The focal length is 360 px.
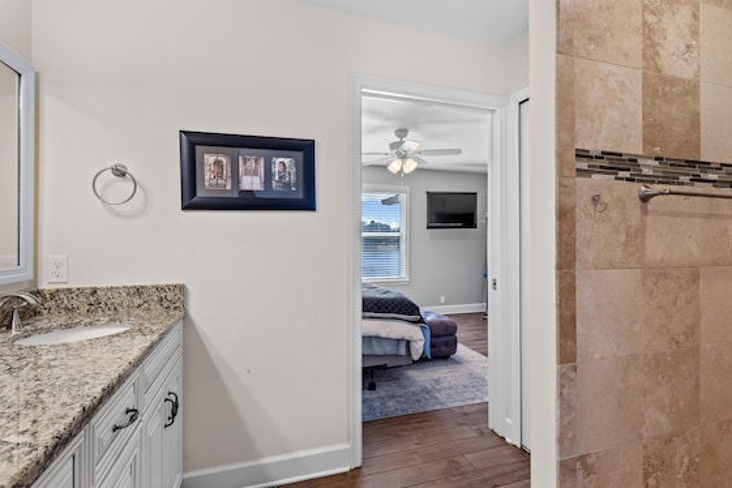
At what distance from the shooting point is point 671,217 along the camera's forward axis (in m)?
1.28

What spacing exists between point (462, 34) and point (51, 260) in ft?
8.26

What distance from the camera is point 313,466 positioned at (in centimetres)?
200

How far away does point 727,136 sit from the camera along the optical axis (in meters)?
1.37

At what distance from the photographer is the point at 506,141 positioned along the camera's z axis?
237 centimetres

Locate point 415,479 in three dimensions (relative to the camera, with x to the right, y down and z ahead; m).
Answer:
(0.28, 1.29, 1.95)

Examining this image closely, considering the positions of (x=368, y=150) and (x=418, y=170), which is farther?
(x=418, y=170)

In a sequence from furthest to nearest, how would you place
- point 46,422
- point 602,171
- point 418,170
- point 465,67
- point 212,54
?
point 418,170, point 465,67, point 212,54, point 602,171, point 46,422

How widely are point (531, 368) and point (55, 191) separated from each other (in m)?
2.16

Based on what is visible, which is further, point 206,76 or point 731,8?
point 206,76

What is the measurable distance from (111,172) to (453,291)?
554 centimetres

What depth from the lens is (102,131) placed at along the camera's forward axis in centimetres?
177

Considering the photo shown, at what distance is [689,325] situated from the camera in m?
1.30

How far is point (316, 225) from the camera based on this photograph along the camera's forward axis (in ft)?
6.69

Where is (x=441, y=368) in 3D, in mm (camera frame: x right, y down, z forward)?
(784, 1276, 3662)

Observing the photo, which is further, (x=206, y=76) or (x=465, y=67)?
(x=465, y=67)

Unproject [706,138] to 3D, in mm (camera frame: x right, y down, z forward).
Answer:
(1312, -404, 1328)

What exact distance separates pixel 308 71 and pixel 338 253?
1.02 meters

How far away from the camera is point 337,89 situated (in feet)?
6.74

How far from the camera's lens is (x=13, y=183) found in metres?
1.58

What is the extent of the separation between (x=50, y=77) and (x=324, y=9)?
1350 millimetres

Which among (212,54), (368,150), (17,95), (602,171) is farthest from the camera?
(368,150)

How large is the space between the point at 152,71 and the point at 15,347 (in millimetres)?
1326
